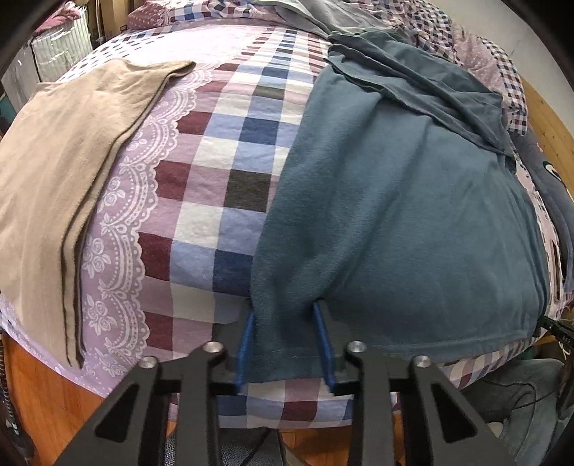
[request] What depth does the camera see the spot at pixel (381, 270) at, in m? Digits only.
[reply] 0.123
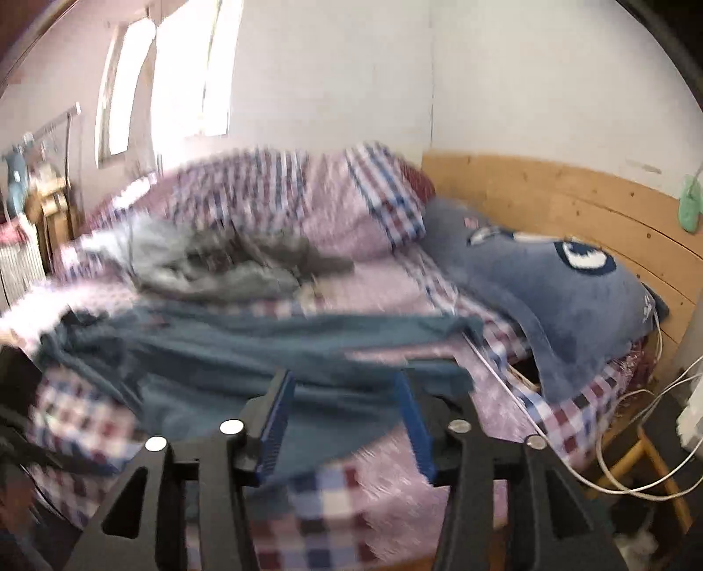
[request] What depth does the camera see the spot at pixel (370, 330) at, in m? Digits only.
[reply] 0.441
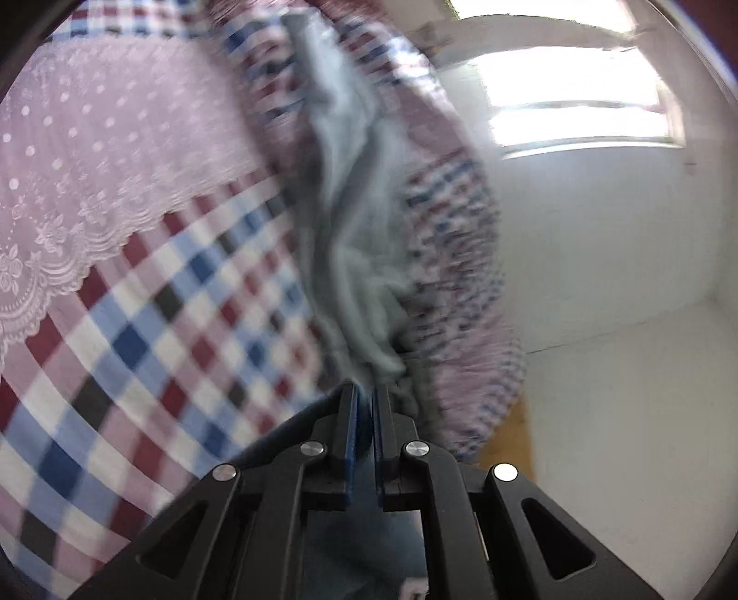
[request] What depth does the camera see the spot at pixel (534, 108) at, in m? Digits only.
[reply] 0.804
